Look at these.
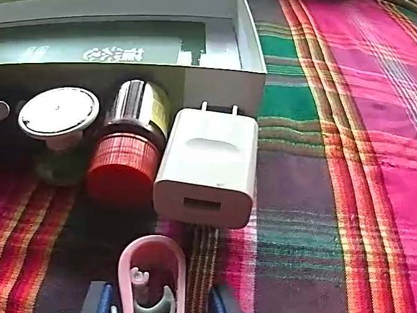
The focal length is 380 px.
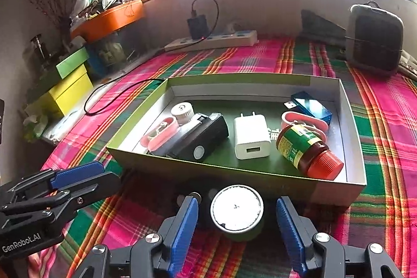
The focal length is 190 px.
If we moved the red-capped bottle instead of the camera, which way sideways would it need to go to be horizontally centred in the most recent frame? Left.
